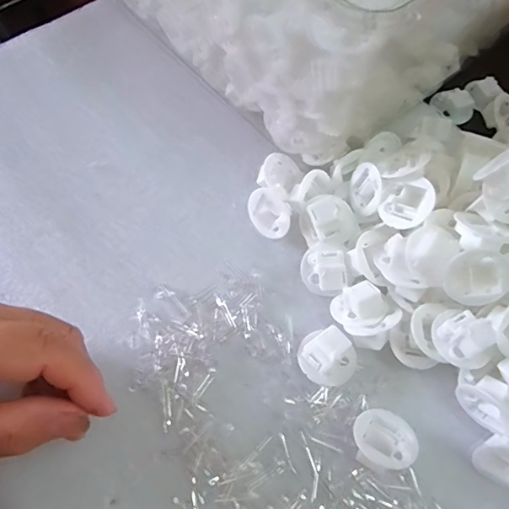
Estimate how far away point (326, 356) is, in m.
0.256
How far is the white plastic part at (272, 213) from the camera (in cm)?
30.1
